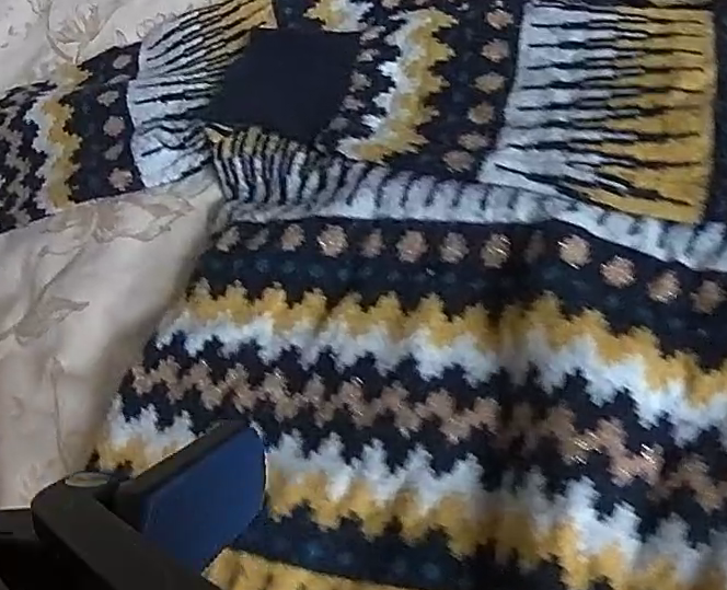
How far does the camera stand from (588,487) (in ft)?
0.785

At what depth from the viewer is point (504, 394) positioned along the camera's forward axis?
0.915ft

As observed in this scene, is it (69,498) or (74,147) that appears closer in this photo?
(69,498)

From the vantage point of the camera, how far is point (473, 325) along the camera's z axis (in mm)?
298

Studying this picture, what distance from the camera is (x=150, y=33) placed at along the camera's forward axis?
0.462m

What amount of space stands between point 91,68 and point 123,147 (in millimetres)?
91

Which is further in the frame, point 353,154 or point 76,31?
point 76,31

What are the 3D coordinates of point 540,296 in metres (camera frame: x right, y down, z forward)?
(0.061, 0.001, 0.279)

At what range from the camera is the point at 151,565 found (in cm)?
7.7

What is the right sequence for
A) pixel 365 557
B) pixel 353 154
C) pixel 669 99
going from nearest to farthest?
pixel 365 557, pixel 669 99, pixel 353 154

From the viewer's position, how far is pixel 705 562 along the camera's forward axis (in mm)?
222

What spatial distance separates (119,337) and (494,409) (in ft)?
0.574

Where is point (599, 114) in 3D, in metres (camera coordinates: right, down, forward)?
(0.093, -0.072, 0.314)

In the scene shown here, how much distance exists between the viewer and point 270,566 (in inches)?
10.78

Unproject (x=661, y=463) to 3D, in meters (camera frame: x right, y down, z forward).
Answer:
(0.093, 0.055, 0.247)

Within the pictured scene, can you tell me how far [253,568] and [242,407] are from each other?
64 millimetres

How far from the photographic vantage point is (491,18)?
0.359 m

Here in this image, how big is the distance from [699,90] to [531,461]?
164 millimetres

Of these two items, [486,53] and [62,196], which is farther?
[62,196]

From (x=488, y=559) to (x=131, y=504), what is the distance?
17.8cm

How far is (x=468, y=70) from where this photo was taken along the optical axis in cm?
35.6

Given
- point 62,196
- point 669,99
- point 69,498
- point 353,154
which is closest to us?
point 69,498

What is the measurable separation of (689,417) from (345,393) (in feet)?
0.399
